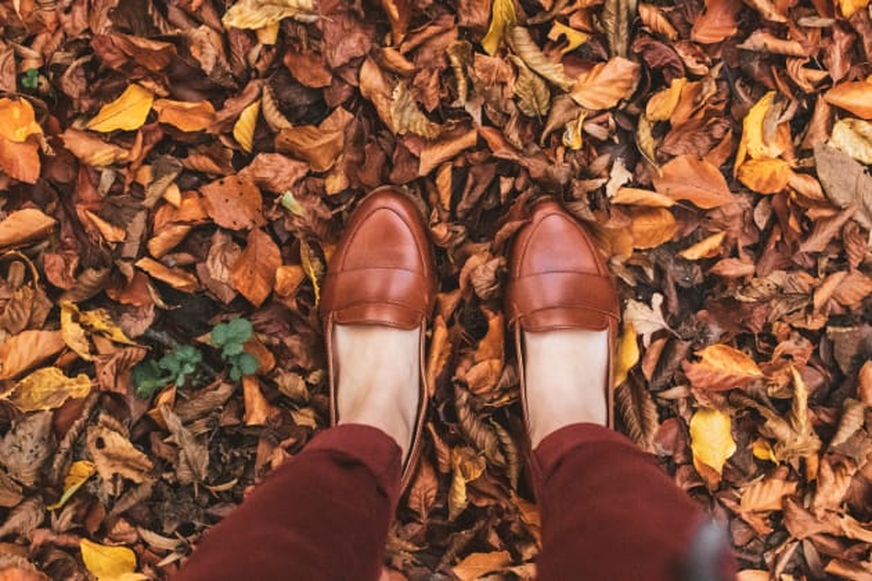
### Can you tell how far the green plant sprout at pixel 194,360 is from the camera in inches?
31.9in from the camera.

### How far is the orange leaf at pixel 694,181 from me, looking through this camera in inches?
31.6in.

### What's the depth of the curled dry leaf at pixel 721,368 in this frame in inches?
It's about 32.0in away.

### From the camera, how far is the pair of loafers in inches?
Roughly 32.4in.

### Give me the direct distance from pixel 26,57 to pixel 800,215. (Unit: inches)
Somewhere around 25.4in.

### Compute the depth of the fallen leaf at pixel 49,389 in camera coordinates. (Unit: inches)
It's roughly 31.4in from the lens.

